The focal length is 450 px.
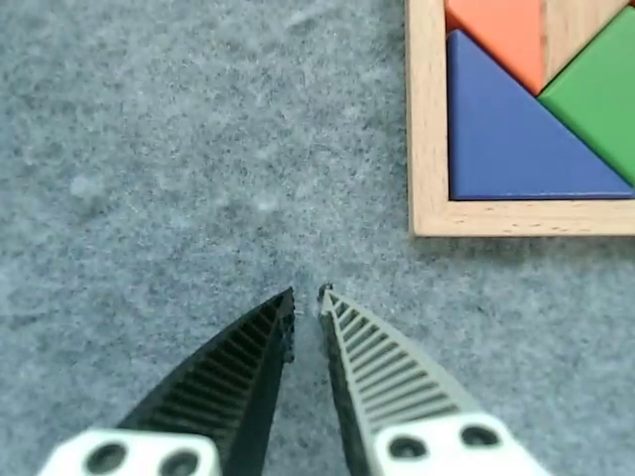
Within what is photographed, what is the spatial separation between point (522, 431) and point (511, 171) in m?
0.07

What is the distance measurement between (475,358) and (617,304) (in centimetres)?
4.2

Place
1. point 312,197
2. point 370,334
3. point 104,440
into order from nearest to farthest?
point 104,440 → point 370,334 → point 312,197

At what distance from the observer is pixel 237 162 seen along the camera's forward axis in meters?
0.13

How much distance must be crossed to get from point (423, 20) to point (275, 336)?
9.2 centimetres

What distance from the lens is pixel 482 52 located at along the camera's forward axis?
120 mm

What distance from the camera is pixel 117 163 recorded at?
0.441 feet

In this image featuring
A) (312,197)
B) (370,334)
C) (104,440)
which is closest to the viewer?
(104,440)

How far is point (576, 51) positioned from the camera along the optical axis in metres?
0.12

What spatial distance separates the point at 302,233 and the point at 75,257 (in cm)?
6.8

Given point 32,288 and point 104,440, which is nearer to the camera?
point 104,440

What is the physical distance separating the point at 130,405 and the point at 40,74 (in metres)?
0.10

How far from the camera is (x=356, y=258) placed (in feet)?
0.42

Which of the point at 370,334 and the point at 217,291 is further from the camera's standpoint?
the point at 217,291

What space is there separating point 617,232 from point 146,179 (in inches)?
5.15

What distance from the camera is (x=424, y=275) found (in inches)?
5.03

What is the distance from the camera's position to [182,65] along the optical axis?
0.441ft

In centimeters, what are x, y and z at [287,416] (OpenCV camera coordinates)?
(-0.8, 5.1, 12.8)

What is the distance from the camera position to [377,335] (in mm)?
104

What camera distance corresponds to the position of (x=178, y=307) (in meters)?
0.13

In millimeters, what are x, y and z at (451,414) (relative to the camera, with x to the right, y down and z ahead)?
(24, 32, 81)

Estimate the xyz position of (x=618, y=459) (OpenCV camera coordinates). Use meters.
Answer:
(0.083, 0.061, 0.122)
